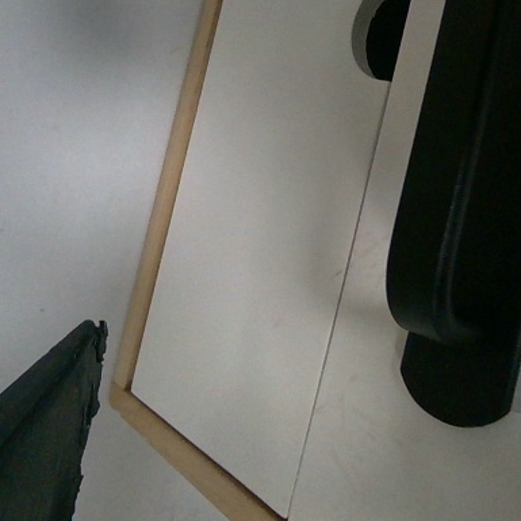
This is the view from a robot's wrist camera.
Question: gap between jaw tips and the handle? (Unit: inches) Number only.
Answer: 2.2

